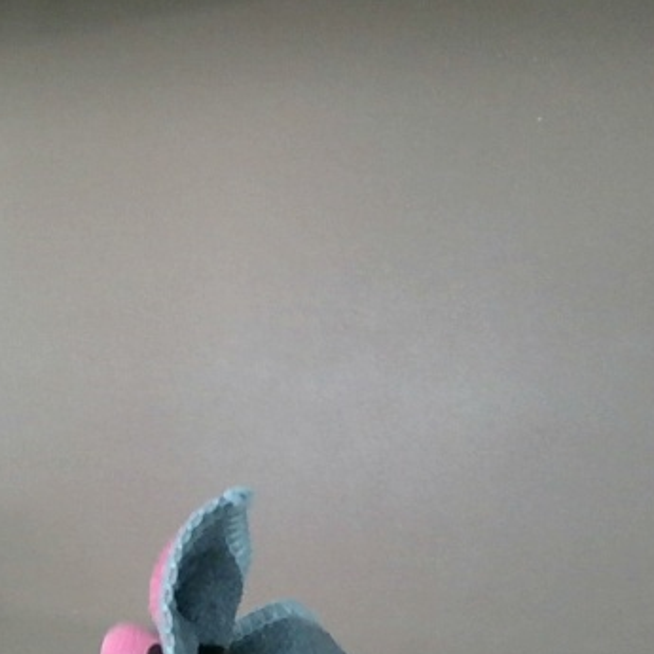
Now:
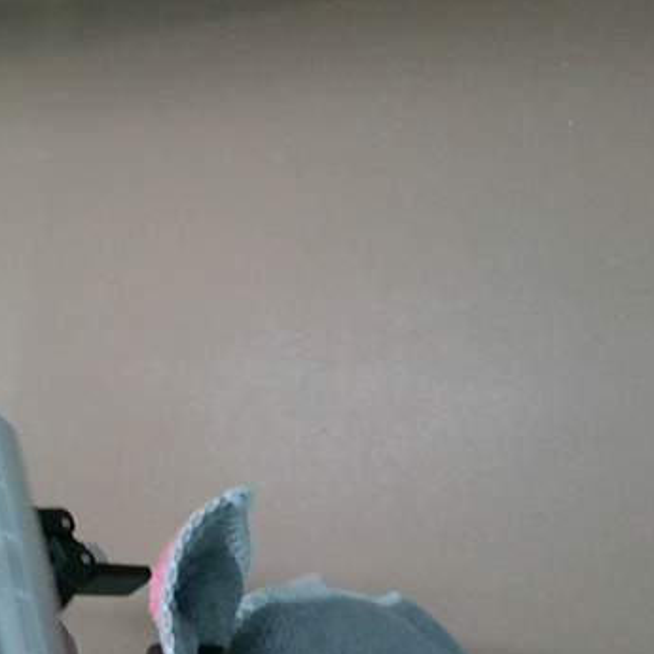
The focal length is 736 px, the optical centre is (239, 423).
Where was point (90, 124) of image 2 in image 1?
[56, 119]
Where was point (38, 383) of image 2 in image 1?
[5, 384]
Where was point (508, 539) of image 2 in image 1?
[478, 541]
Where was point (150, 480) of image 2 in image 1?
[118, 482]
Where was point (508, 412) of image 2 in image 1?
[478, 412]
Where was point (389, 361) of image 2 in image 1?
[358, 360]
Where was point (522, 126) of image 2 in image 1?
[491, 120]
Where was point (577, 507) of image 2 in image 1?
[547, 508]
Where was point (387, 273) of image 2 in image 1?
[356, 271]
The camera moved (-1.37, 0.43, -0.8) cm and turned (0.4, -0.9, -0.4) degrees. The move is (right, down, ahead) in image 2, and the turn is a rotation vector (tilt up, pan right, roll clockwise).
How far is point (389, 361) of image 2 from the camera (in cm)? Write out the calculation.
Same point in image 1: (358, 360)
Lens distortion: small
Corrected for the turn = (358, 360) rotated by (-0.4, 0.9, 0.4) degrees = (370, 366)
Parallax in x = 370 − 389 = -19 px
Pixels from centre = 370 − 239 = 131 px
Depth = (focal length × move right − pixels from centre × move ahead) ÷ parallax = (736 × (-1.37) − 131 × (-0.8)) ÷ (-19) = (-1008.32 − (-104.8)) ÷ (-19) = -903.52 ÷ (-19) = 47.6 cm
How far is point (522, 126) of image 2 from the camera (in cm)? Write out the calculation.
Same point in image 1: (491, 120)
Lens distortion: small
Corrected for the turn = (491, 120) rotated by (-0.4, 0.9, 0.4) degrees = (505, 126)
Parallax in x = 505 − 522 = -17 px
Pixels from centre = 505 − 239 = 266 px
Depth = (focal length × move right − pixels from centre × move ahead) ÷ parallax = (736 × (-1.37) − 266 × (-0.8)) ÷ (-17) = (-1008.32 − (-212.8)) ÷ (-17) = -795.52 ÷ (-17) = 46.8 cm
